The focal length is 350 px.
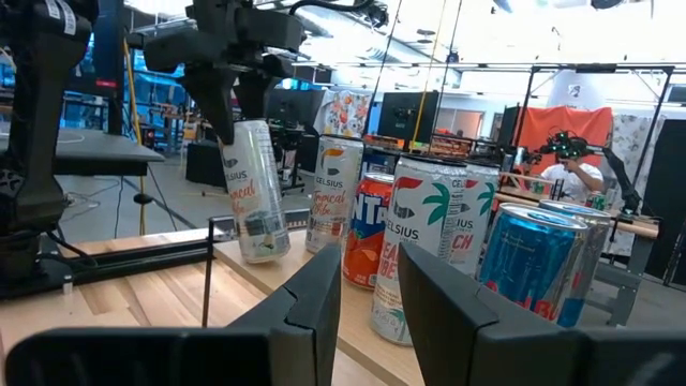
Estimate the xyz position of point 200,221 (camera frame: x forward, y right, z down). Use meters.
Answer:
(3.353, -1.345, 0.255)

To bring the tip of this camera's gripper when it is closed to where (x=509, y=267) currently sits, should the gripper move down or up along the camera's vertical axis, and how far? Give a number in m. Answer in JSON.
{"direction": "down", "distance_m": 0.028}

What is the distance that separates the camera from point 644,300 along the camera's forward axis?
3008mm

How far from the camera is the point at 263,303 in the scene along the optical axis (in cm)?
6.6

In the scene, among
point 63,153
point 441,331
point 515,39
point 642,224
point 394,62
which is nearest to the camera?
point 441,331

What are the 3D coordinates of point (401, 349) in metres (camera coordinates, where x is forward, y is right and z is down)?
(0.287, 0.051, 0.128)

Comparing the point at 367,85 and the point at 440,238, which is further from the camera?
the point at 367,85

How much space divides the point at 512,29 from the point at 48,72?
531.7 cm

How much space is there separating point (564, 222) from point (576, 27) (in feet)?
17.03

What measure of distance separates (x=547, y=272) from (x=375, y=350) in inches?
5.68

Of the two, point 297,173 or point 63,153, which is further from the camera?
point 297,173

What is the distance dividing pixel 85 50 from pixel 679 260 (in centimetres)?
471.0

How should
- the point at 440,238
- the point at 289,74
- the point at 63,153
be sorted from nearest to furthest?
the point at 440,238 < the point at 289,74 < the point at 63,153

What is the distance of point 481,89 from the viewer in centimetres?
500.0

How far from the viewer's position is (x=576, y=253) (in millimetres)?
213

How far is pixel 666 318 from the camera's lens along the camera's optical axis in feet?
8.87

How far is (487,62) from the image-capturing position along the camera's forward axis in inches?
189.30

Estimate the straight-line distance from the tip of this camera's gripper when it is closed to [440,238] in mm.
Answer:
174

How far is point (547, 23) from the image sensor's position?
4.33 meters

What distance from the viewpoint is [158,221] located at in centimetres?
317.8

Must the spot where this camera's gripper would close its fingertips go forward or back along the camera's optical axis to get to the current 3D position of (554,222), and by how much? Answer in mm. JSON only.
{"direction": "forward", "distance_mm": 106}

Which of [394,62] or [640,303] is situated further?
[394,62]

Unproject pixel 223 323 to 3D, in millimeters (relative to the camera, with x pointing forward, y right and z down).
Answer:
(523, -176, 194)

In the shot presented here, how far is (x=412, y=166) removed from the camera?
0.27 m

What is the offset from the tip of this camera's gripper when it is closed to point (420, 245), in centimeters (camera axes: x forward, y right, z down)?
(16.0, 5.2, 2.0)

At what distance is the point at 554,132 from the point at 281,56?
387.9cm

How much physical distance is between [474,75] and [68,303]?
5.44 meters
